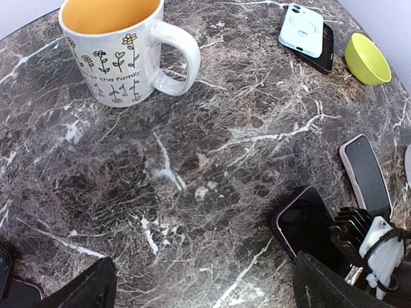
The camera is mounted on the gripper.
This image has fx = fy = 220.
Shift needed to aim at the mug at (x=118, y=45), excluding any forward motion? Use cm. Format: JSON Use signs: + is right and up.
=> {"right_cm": -6.2, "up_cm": 10.3}
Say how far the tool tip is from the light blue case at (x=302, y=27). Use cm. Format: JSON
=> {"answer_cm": 40.1}
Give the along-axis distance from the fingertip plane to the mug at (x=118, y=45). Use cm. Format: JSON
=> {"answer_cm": 9.7}
